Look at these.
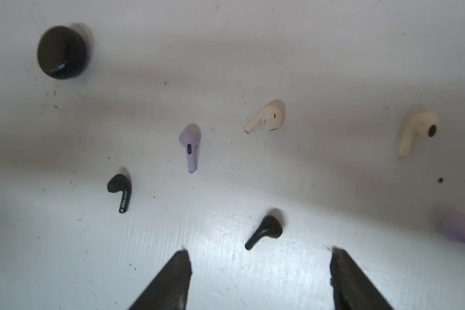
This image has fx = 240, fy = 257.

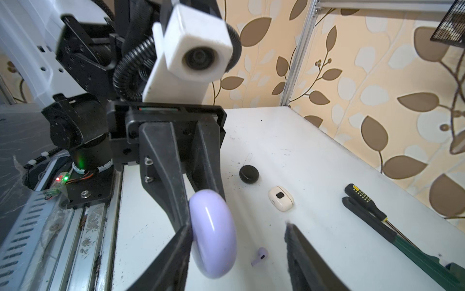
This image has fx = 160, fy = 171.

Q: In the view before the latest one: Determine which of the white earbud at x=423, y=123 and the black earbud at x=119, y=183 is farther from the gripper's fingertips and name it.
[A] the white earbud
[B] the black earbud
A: [B]
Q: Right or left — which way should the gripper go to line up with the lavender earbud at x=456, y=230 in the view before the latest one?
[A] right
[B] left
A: [A]
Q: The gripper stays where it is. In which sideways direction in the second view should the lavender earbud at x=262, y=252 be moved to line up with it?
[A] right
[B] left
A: [B]
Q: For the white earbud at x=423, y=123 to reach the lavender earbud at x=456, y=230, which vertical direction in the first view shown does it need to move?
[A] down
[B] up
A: [A]
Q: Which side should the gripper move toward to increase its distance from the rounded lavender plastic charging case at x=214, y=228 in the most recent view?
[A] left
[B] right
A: [B]
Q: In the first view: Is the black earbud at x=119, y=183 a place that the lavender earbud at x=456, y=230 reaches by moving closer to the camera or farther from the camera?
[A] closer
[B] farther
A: [B]
